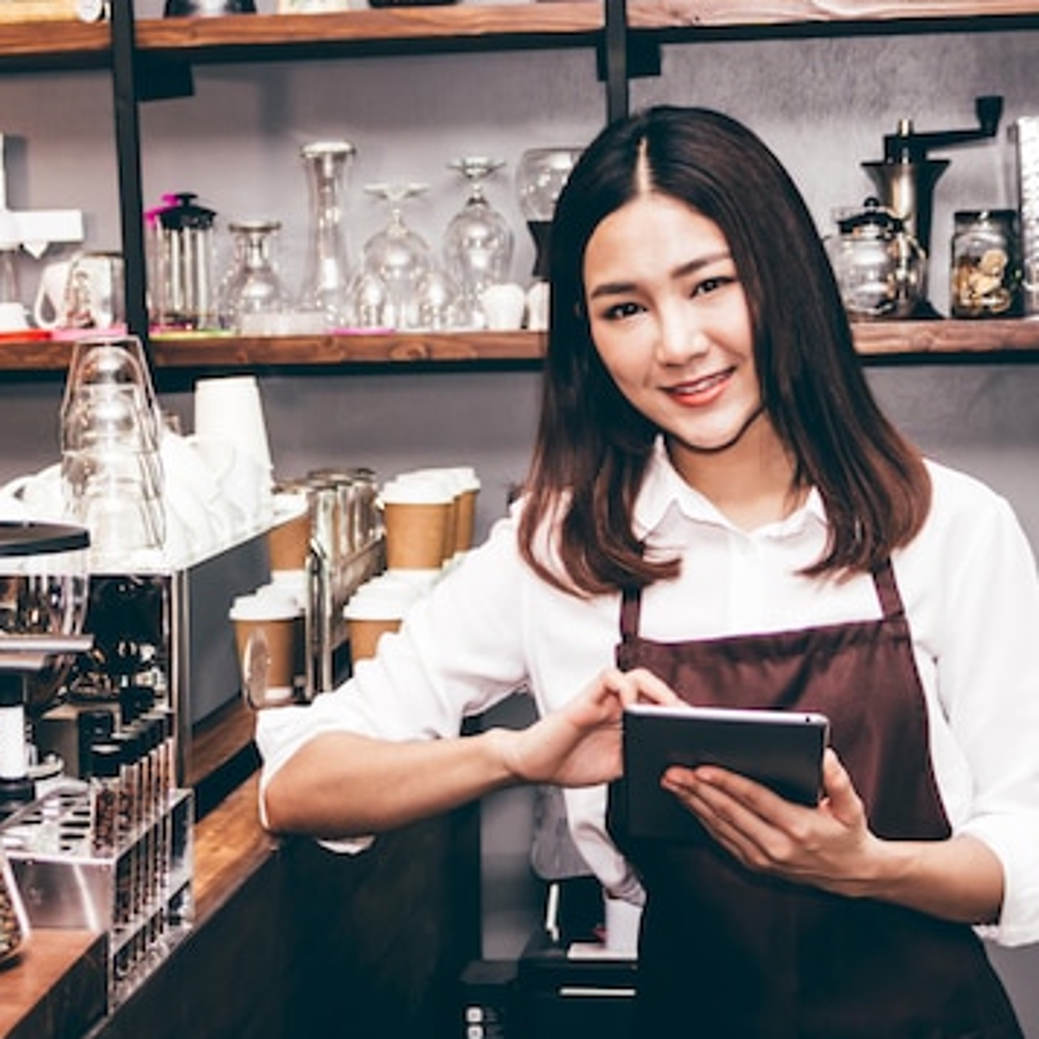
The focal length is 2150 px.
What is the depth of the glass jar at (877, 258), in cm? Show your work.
Edge pixels: (873, 197), (873, 319)
Actual size ≈ 17.2 cm
Size in pixels = 319 - 197 = 122 px
Depth = focal length × actual size / size in pixels = 2150 × 17.2 / 122 = 303.1 cm
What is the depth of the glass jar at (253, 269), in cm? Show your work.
Edge pixels: (242, 220), (242, 330)
Actual size ≈ 16.6 cm
Size in pixels = 330 - 220 = 110 px
Depth = focal length × actual size / size in pixels = 2150 × 16.6 / 110 = 324.5 cm
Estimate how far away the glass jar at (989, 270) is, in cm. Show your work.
Edge pixels: (985, 209), (984, 319)
Actual size ≈ 15.4 cm
Size in pixels = √((985 - 984)² + (319 - 209)²) = 110 px
Depth = focal length × actual size / size in pixels = 2150 × 15.4 / 110 = 301.0 cm
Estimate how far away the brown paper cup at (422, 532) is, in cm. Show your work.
Edge pixels: (384, 536), (453, 537)
Actual size ≈ 9.5 cm
Size in pixels = √((453 - 384)² + (537 - 536)²) = 69 px
Depth = focal length × actual size / size in pixels = 2150 × 9.5 / 69 = 296.0 cm
